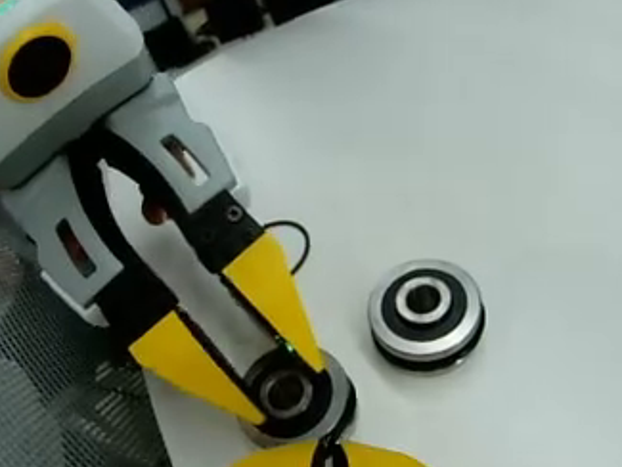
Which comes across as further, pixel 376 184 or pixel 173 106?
pixel 376 184

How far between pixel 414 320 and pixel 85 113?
130 millimetres

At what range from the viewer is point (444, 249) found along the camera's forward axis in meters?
0.178

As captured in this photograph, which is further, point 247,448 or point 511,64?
point 511,64

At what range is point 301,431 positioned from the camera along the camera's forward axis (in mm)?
121

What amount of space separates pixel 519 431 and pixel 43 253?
0.567 feet

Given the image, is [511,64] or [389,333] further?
[511,64]

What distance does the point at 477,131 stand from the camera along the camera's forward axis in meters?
0.231

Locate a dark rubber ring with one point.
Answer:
[291,397]

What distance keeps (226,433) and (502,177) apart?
0.601 ft

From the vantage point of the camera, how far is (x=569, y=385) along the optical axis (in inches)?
4.58

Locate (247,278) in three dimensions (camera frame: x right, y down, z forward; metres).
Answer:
(-0.021, 0.015, 0.133)

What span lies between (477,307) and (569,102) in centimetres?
18.9

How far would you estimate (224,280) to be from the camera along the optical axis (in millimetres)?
137

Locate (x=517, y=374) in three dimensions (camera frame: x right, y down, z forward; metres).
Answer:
(0.075, 0.051, 0.127)

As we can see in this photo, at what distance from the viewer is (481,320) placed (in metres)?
0.135

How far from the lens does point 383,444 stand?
0.416ft

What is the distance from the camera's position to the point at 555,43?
29.0 cm
